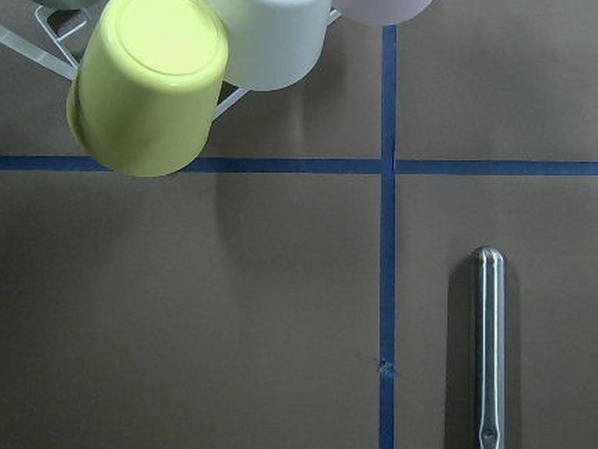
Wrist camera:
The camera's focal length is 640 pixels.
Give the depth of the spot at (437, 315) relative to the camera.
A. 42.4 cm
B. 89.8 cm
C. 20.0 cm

A

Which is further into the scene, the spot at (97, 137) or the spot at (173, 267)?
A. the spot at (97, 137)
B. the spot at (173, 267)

B

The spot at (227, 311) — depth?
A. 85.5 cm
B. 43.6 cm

B

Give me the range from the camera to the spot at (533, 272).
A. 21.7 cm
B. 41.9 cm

B

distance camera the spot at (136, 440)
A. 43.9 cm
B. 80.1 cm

A

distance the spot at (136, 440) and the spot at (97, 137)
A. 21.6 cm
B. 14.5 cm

A

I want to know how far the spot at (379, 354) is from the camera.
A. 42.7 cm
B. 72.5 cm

A

